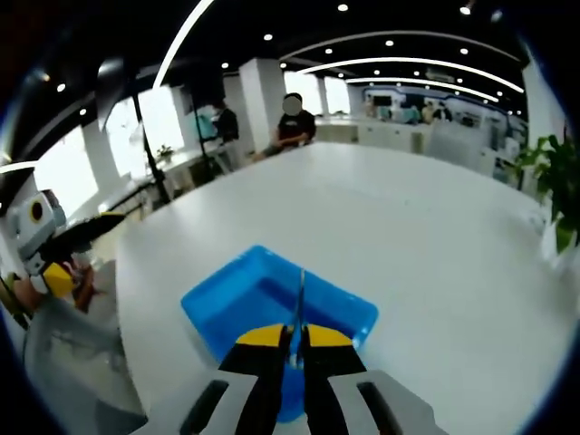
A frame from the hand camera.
### Which is at a greater distance from the camera, point (411, 301) or point (439, 140)?
point (439, 140)

### How far back from the lens is point (241, 175) in centimetres?
~72.4 cm

### Tell me whether point (295, 154) is closer to the camera than point (339, 283).
no

### How far does the camera sit from point (227, 255) in centimetres?
~32.4 cm

### If I drew a straight line from point (411, 301) to point (227, 255), how long would it be in centimetres?
~29.5 cm

### Would point (200, 230) be more than 88 cm from the camera in this shot?
no

### Any idea how far point (295, 154) is from point (439, 140) in centimetres?
~107.4 cm

